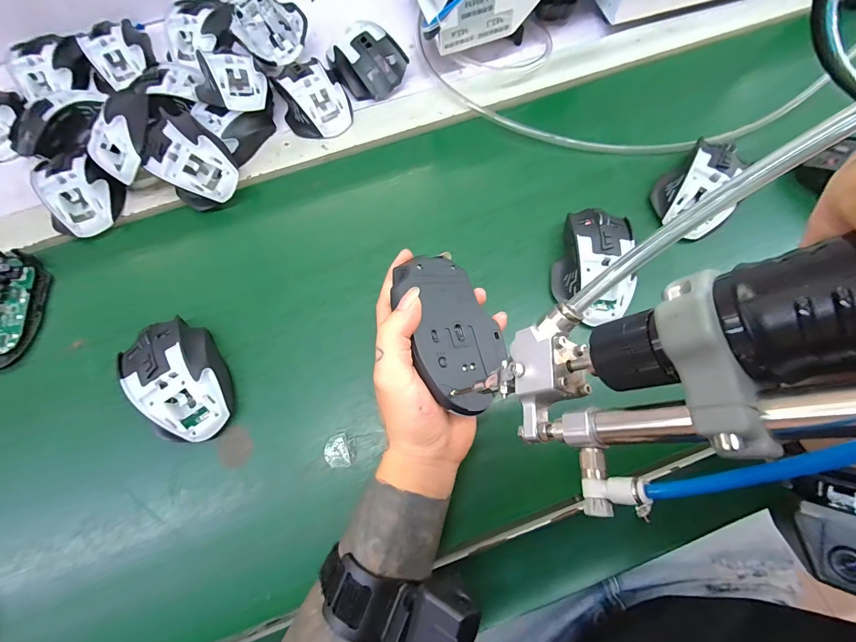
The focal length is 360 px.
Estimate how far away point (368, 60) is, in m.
0.40
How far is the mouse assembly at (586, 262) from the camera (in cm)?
34.1
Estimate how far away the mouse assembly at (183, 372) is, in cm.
31.6
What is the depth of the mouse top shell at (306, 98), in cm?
40.3
